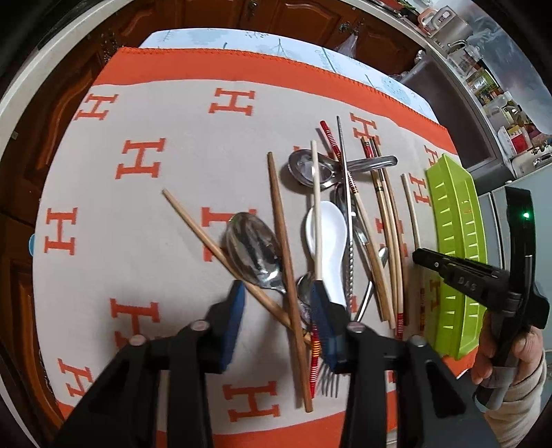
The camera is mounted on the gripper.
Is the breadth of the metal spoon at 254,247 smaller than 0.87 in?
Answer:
no
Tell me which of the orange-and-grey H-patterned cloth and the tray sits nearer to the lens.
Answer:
That's the orange-and-grey H-patterned cloth.
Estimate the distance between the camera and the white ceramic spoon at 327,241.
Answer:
Close to 7.2 in.
